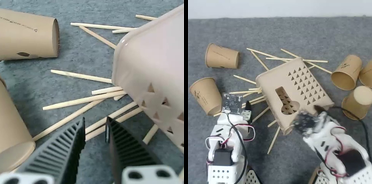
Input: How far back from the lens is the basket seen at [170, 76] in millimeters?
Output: 125 mm
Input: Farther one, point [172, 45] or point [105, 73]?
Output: point [105, 73]
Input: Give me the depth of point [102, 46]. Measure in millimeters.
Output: 247 mm
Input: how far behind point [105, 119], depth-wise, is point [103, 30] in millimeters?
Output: 65 mm
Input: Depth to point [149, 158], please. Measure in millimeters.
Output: 87 mm
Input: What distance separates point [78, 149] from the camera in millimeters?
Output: 111 mm
